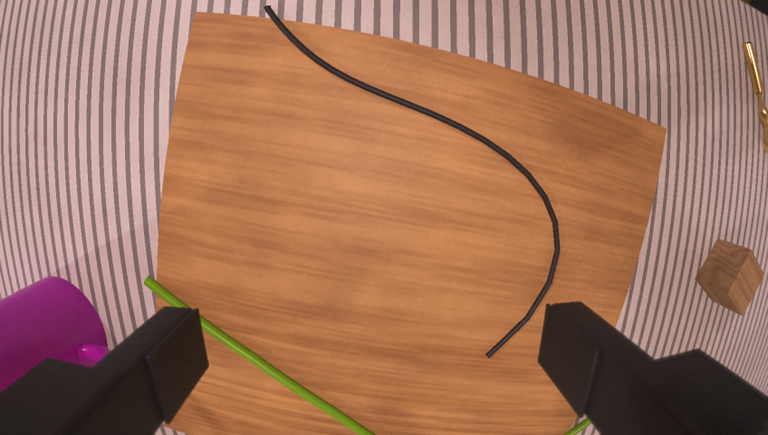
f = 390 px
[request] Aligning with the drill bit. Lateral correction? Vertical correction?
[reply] Right: 11.5 inches / up: 4.6 inches
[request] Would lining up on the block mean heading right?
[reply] Yes
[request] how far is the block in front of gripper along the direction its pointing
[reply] Approximately 2.9 inches
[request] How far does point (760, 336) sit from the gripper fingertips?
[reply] Approximately 15.7 inches
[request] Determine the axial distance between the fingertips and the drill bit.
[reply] Approximately 3.8 inches
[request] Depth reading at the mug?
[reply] Approximately 6.0 inches
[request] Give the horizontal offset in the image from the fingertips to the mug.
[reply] Left: 7.0 inches
